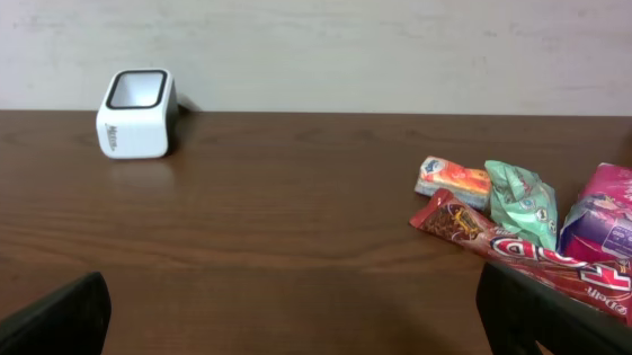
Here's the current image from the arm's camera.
**Q: lateral offset of the brown snack wrapper from the end effector's fingertips.**
Right by 9.0 in.

**What lateral correction lines the TCP up with the green packet?**
Right by 8.6 in.

**How far ahead of your fingertips is the brown snack wrapper, counting only the way the gripper faces?**
5.3 in.

